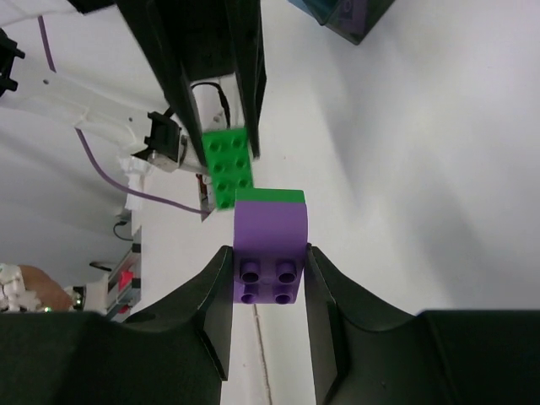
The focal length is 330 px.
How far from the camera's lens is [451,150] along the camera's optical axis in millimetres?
307

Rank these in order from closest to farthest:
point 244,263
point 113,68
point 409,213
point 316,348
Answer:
1. point 316,348
2. point 244,263
3. point 409,213
4. point 113,68

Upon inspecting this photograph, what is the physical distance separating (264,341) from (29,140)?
41.30 inches

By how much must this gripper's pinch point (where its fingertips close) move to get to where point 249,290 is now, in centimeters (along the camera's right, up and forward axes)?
(-0.9, -1.6, 0.0)

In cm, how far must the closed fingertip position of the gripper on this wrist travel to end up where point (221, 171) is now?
11.0

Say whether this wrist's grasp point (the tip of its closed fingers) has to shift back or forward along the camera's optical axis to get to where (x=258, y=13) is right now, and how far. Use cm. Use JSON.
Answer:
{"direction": "forward", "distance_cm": 5.0}

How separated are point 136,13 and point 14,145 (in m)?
1.160

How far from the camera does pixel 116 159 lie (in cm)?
118.8

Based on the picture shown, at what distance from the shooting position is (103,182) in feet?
4.191

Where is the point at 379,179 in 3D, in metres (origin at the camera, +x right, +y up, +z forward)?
(0.113, 0.030, 0.365)

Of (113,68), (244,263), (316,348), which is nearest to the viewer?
(316,348)

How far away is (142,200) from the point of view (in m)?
1.067

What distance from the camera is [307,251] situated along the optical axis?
0.136 metres

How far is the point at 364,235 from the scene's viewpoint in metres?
0.368

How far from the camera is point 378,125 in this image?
37.9cm

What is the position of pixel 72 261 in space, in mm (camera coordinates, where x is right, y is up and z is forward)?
(-1082, -294, 1752)

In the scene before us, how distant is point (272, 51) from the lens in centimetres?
59.2

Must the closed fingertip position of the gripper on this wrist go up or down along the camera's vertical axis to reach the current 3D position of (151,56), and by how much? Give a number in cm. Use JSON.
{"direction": "up", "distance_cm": 11.4}

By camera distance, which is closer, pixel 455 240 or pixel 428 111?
pixel 455 240

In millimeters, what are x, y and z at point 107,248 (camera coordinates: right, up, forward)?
(-877, -217, 1716)

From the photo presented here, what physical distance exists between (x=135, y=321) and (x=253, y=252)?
0.238 feet

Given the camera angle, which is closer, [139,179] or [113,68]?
[113,68]

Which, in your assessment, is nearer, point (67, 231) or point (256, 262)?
point (256, 262)

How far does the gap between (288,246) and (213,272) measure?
4.2cm

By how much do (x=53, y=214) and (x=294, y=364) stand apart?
1.381 meters

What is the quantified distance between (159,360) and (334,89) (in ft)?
1.466

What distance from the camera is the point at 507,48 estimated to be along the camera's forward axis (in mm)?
283
